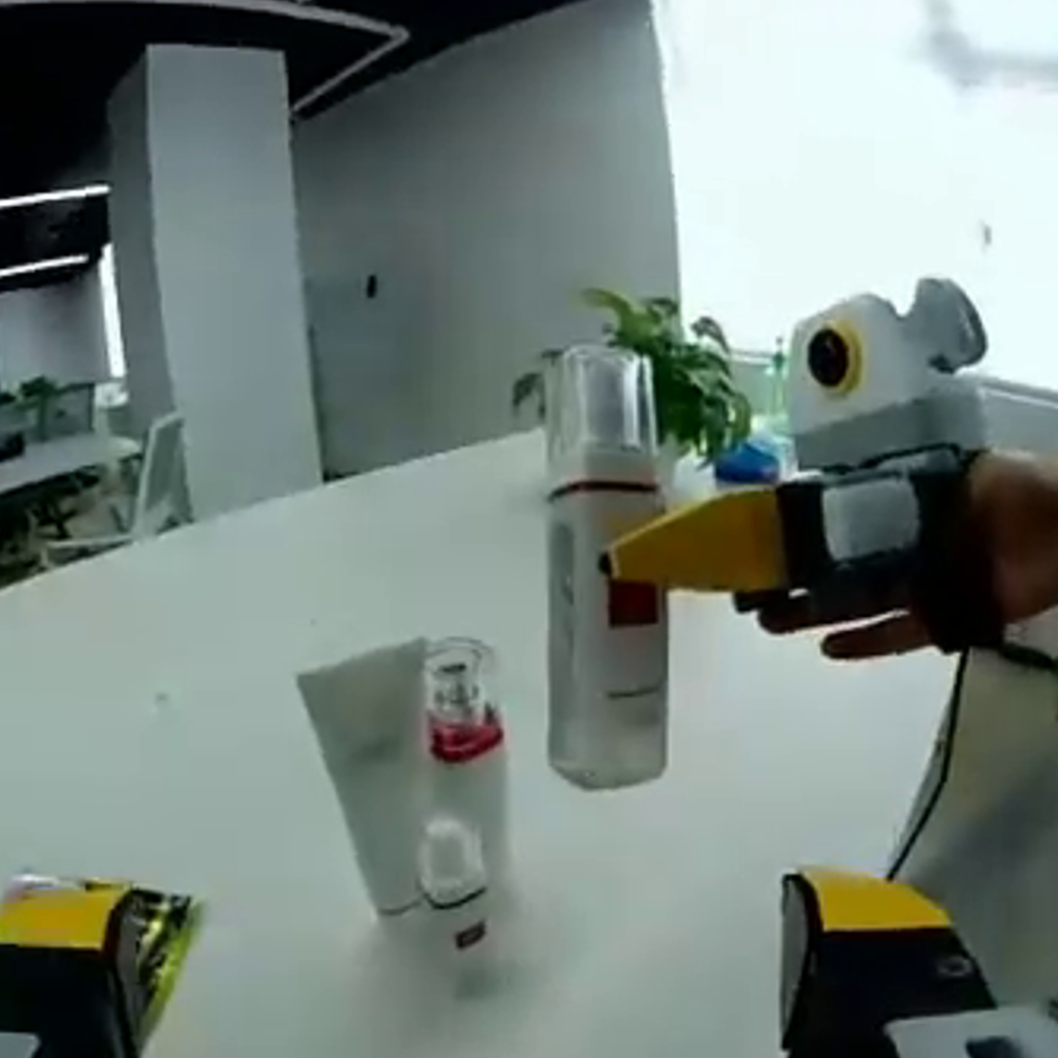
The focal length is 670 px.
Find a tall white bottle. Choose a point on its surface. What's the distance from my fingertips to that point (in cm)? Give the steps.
Where the fingertips would meet: pixel (440, 836), depth ≈ 12.4 cm
Tall white bottle: pixel (606, 625), depth ≈ 16.9 cm
Forward = object depth − fingertip depth = 16.9 − 12.4 = 4.5 cm
Right of the fingertips ≈ 4.2 cm
Down from the fingertips ≈ -3.8 cm
Straight-line distance = √(forward² + right² + down²) = √(4.5² + 4.2² + (-3.8)²) = 7.2 cm
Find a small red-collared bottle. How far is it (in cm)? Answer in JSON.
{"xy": [464, 714], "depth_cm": 32.2}
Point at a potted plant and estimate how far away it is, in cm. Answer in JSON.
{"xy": [682, 369], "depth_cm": 98.5}
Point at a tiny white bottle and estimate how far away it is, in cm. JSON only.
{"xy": [451, 888], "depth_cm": 27.7}
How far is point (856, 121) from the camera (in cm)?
159.2
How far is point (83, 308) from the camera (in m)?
4.91
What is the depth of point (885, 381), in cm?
19.3
